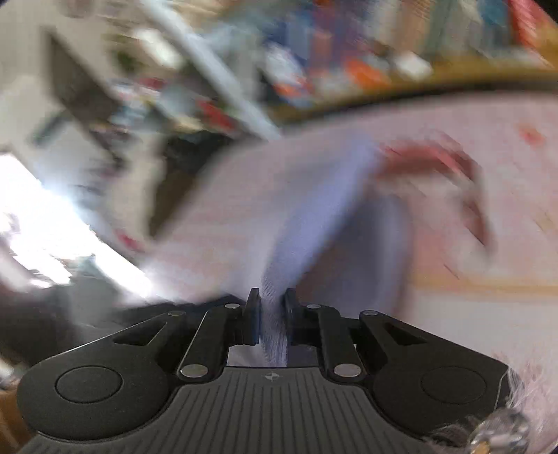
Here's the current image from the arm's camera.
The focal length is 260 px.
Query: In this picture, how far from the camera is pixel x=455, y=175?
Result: Roughly 22 cm from the viewpoint.
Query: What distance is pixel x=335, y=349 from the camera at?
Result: Around 6 cm.
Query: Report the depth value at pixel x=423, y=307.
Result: Depth: 18 cm.
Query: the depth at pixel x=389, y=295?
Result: About 20 cm.
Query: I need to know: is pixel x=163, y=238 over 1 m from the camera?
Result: No
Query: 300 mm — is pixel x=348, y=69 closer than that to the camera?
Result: No
